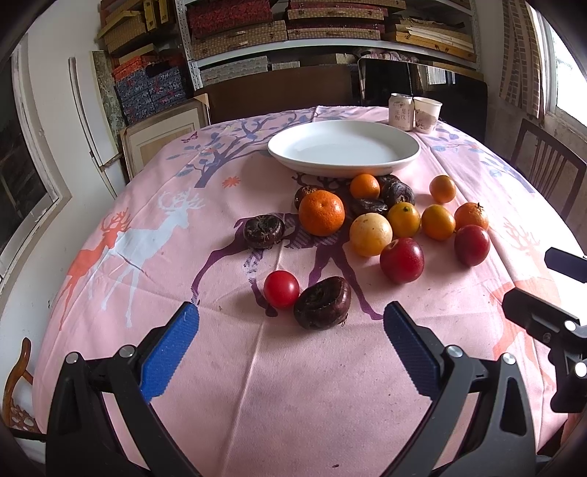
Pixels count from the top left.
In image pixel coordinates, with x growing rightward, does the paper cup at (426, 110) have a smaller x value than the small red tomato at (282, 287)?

No.

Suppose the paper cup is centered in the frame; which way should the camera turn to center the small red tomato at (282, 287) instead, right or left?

Left.

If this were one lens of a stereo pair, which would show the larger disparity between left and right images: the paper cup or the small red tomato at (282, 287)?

The small red tomato.

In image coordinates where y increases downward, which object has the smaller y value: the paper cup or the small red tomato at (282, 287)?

The paper cup.

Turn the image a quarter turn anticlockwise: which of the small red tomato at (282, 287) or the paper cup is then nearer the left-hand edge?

The paper cup.

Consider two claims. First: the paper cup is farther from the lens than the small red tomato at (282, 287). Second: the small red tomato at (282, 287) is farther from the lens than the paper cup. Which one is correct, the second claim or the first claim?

The first claim.

